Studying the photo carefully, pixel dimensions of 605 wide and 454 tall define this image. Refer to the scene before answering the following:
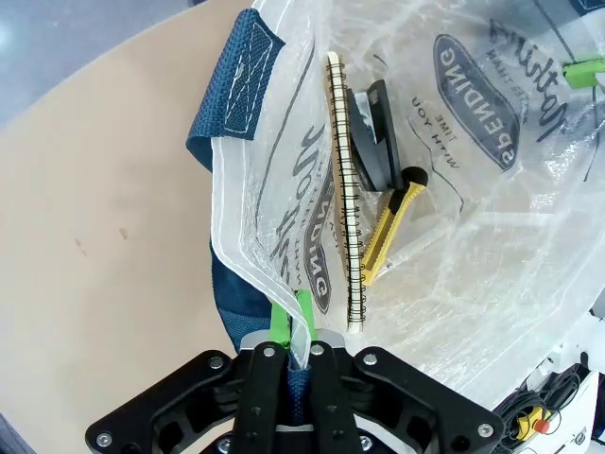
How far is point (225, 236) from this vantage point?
11.4cm

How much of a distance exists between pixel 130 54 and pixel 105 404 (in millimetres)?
425

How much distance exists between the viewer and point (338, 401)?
0.088 metres

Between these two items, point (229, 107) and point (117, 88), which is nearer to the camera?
point (229, 107)

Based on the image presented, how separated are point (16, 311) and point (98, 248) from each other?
16.0 cm

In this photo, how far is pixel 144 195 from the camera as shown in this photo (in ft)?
1.093

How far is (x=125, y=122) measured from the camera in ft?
1.044

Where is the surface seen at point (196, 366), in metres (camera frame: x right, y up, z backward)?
(-0.034, -0.043, -0.101)

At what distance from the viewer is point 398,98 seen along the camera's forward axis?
1.033 feet

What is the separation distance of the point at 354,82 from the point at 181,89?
18.2 centimetres

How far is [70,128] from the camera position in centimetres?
30.5

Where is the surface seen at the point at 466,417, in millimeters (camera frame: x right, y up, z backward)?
(46, -52, -78)

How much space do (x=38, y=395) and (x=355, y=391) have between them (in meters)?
0.476

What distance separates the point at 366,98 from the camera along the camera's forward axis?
0.325 metres

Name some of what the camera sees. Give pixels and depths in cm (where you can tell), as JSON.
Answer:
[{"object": "brown spiral notebook", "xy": [342, 189]}, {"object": "navy handle", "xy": [236, 85], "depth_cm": 10.9}, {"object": "black stapler", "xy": [373, 142], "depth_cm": 33.1}, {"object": "yellow cutter", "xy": [386, 232], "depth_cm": 35.6}]

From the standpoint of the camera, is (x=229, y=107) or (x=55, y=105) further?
(x=55, y=105)

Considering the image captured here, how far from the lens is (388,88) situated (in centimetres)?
31.5

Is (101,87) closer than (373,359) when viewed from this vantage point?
No
